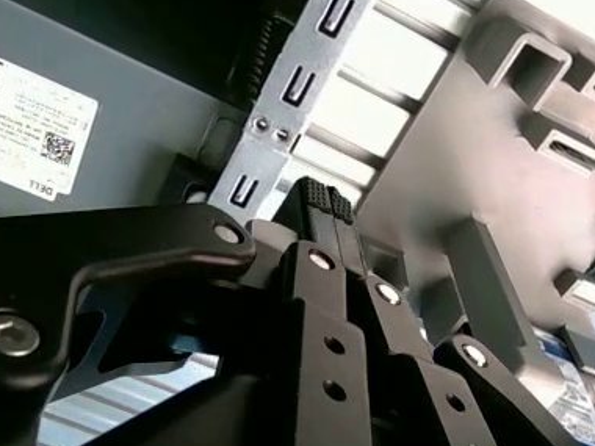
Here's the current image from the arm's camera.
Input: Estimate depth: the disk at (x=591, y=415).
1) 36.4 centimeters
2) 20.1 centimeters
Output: 1
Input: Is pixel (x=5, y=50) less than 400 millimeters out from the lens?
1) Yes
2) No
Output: 1
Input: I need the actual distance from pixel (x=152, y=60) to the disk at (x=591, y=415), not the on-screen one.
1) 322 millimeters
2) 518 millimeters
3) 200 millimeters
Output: 1
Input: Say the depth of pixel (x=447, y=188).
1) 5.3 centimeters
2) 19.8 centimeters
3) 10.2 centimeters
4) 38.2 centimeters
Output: 4
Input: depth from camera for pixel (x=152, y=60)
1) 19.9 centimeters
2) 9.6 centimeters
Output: 1
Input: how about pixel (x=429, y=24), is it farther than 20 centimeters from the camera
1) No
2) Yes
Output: 2
